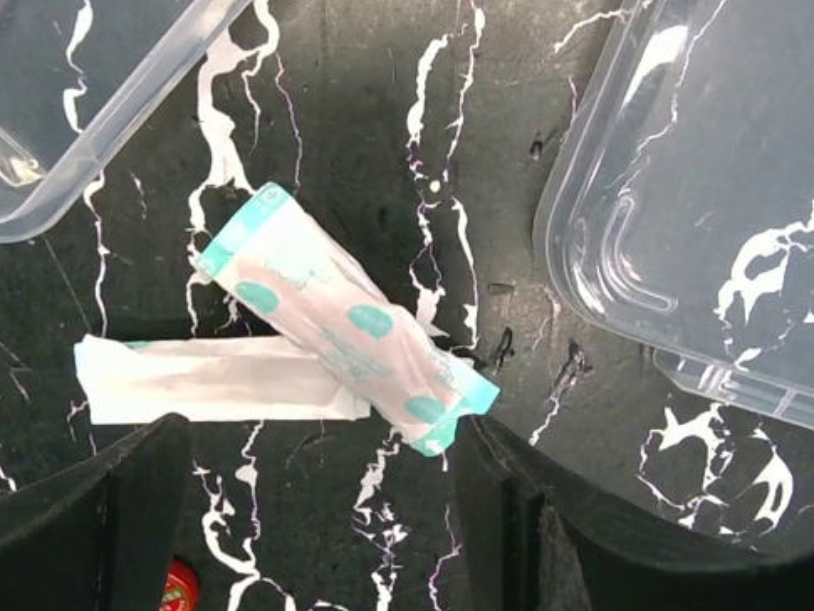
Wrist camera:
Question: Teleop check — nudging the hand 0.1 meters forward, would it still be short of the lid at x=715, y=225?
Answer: No

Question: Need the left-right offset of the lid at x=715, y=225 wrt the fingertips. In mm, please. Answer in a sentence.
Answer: The sideways correction needed to align the end effector with the lid at x=715, y=225 is 106 millimeters right.

